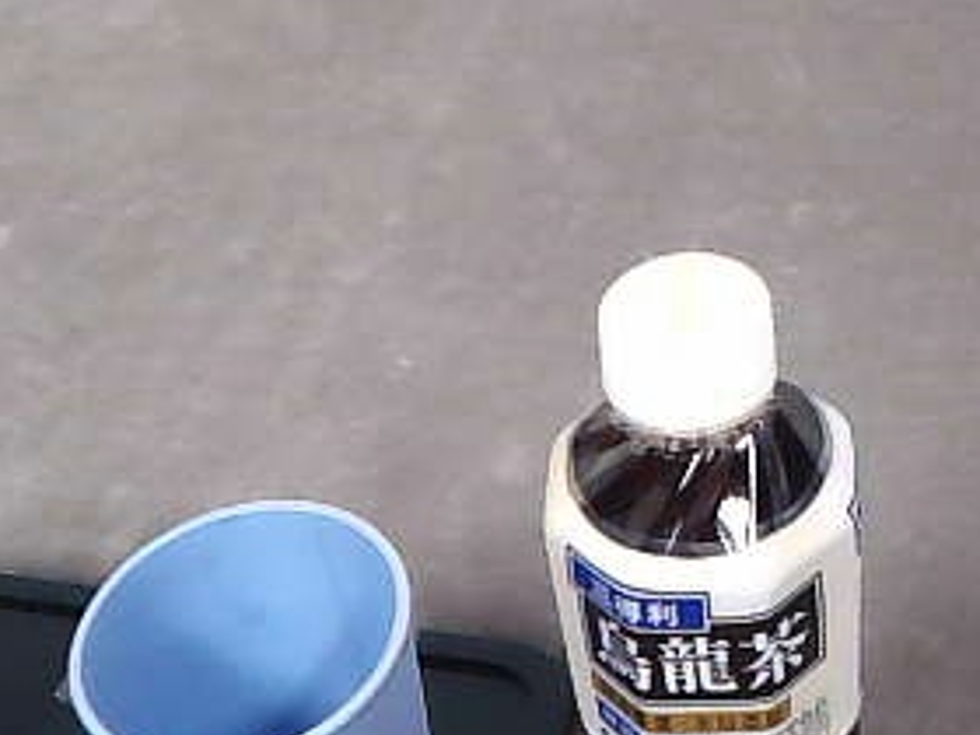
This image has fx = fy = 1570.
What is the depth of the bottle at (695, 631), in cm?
30.4
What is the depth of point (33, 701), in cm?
50.4
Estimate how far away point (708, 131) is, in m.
0.646
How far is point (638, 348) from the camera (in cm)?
27.1
